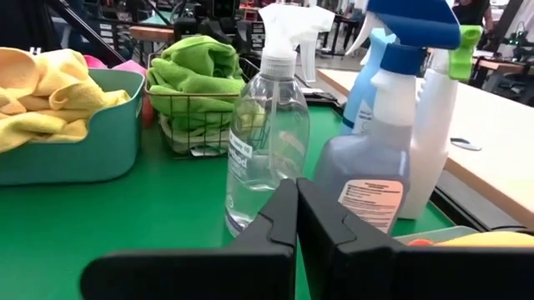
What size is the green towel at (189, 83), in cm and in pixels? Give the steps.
Actual size ≈ 14.0 cm
Opposite edges: (150, 86), (242, 79)
Size in pixels = sqrt((242 - 150)^2 + (86 - 79)^2) = 92 px
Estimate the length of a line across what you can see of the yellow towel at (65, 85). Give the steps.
Actual size ≈ 11.7 cm
Opposite edges: (65, 49), (65, 141)
Size in pixels = 141 - 49 = 92 px
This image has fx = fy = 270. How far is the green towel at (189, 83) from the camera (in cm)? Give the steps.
Depth = focal length * actual size / size in pixels = 270 * 14.0 / 92 = 41.1 cm
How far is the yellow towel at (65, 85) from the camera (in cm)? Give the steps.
Depth = focal length * actual size / size in pixels = 270 * 11.7 / 92 = 34.3 cm
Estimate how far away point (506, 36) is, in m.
3.052
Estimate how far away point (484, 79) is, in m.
2.910
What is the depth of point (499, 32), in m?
3.157
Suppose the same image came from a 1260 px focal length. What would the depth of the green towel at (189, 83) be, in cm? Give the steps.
Depth = focal length * actual size / size in pixels = 1260 * 14.0 / 92 = 191.7 cm
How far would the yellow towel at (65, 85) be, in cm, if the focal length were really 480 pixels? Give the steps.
Depth = focal length * actual size / size in pixels = 480 * 11.7 / 92 = 61.0 cm
